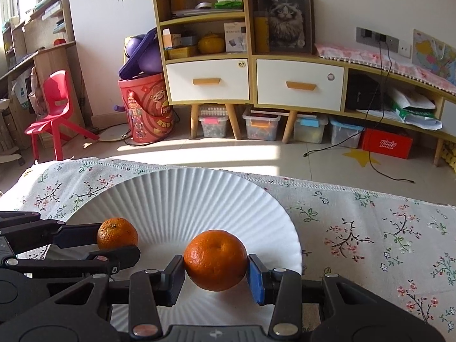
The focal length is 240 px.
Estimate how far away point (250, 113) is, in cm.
101.7
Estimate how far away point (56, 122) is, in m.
0.993
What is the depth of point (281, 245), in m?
0.166
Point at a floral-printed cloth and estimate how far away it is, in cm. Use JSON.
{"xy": [407, 249], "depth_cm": 18.8}
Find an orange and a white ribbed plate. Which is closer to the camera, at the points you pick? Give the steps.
Orange: pixel (216, 255), depth ≈ 12.8 cm
White ribbed plate: pixel (173, 205), depth ≈ 23.1 cm
Compare the depths: 12.8 < 23.1
Closer to the camera: orange
